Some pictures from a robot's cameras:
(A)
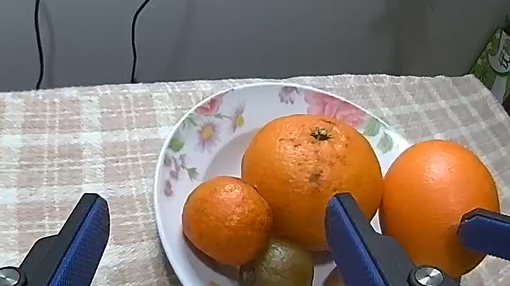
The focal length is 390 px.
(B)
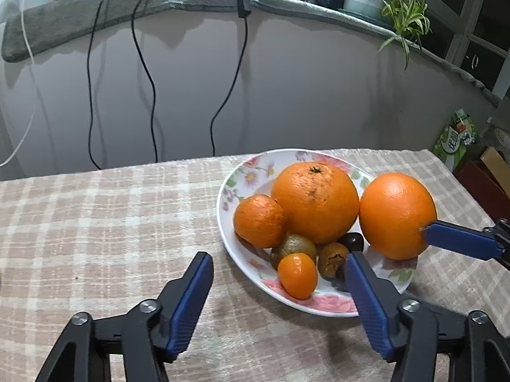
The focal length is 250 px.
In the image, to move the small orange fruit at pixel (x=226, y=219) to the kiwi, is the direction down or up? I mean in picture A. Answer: Down.
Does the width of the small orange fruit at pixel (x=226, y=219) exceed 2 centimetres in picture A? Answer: Yes.
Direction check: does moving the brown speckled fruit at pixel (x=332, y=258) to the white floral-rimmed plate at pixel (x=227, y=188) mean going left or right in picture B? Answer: Left.
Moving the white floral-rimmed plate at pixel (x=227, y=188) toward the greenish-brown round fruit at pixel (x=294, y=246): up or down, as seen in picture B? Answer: Down.
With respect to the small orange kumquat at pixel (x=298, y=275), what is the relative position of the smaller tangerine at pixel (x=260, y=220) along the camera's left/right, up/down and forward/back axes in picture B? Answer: Left 2.3 centimetres, then up 3.1 centimetres, then forward 1.5 centimetres.
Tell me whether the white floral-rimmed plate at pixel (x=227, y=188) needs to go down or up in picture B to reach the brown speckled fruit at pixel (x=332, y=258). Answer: Down.
